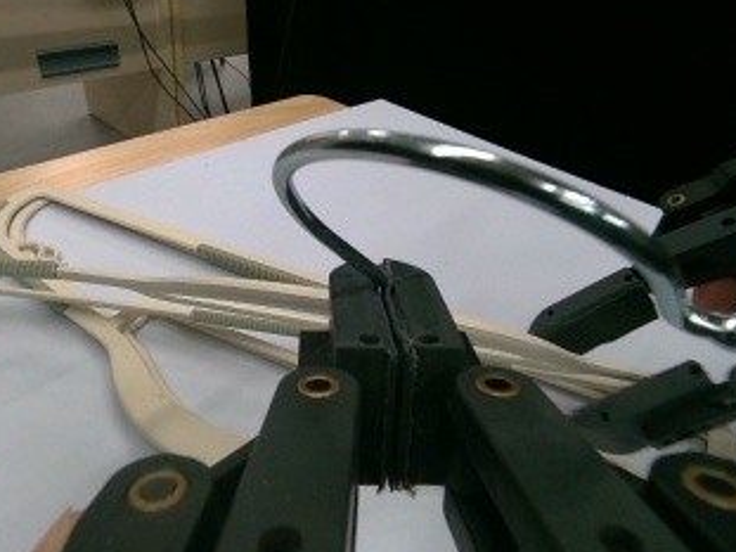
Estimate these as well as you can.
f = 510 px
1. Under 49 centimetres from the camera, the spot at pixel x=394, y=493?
yes
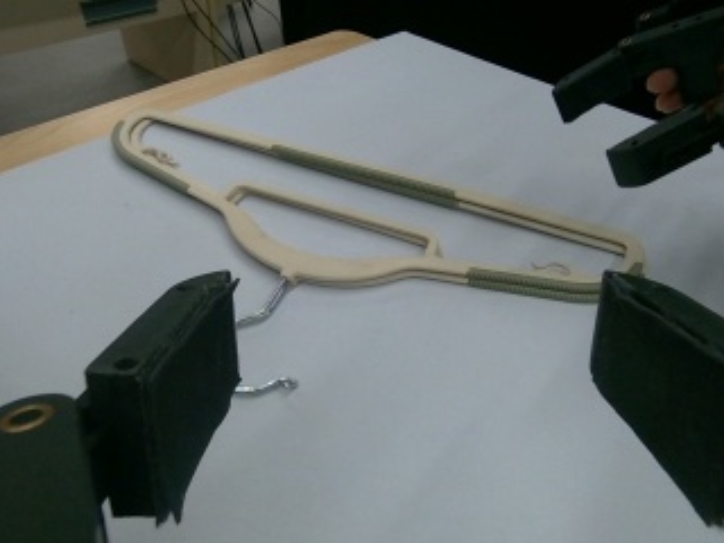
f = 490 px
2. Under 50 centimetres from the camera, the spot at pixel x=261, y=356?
yes
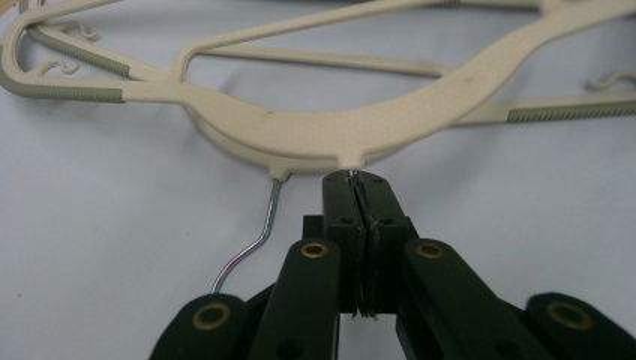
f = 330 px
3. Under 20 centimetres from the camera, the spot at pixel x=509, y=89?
yes
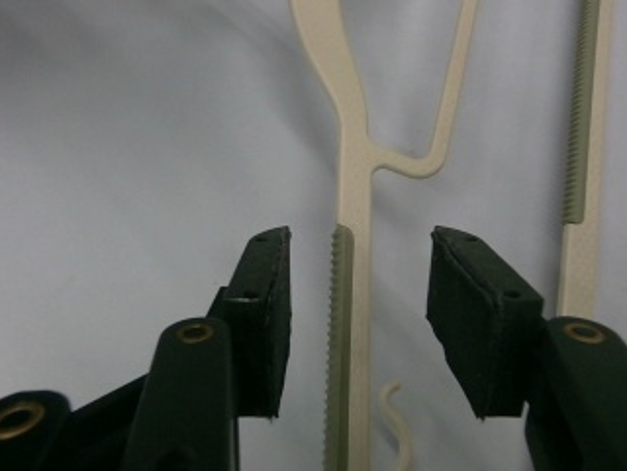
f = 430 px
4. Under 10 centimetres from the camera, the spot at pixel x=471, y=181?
no
